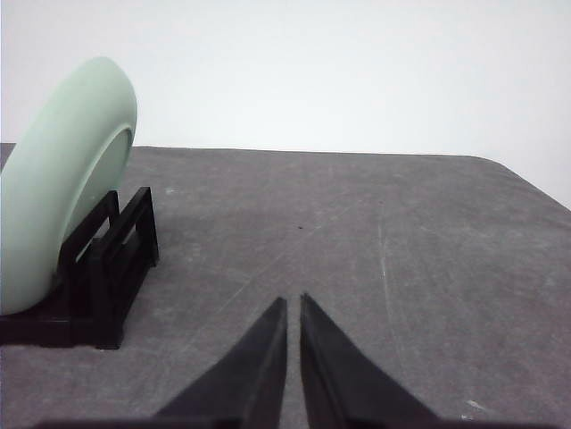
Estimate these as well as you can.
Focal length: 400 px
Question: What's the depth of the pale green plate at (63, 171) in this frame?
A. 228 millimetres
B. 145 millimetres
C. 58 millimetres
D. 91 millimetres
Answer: A. 228 millimetres

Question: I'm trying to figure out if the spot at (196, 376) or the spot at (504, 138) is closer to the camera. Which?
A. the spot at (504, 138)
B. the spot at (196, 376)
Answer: B. the spot at (196, 376)

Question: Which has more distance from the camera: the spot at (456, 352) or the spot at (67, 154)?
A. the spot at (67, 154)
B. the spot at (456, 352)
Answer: B. the spot at (456, 352)

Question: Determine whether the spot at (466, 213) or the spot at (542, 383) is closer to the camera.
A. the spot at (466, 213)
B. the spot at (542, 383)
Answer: B. the spot at (542, 383)

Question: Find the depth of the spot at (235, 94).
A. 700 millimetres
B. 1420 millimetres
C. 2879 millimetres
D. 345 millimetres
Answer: A. 700 millimetres

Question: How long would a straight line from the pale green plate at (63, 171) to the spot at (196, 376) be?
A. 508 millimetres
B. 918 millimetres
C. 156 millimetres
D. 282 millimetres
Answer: C. 156 millimetres

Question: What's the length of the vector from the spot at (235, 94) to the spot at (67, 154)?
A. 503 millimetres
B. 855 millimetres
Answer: A. 503 millimetres

